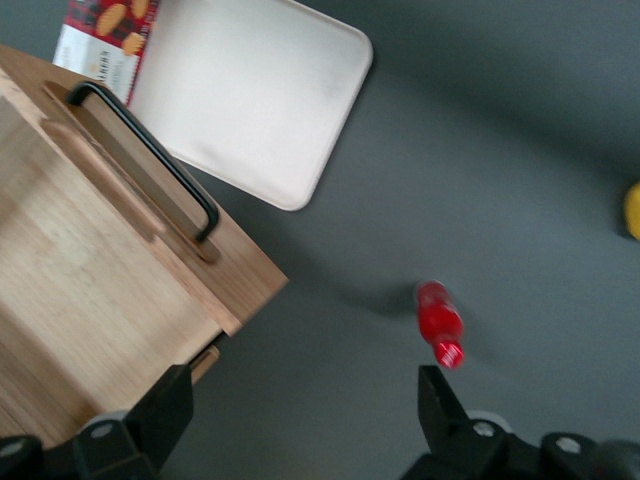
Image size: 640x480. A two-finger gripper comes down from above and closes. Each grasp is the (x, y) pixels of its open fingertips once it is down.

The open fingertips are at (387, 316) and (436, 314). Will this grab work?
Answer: No

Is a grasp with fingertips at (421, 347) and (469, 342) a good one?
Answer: Yes

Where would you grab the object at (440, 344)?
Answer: [[420, 342], [470, 342]]

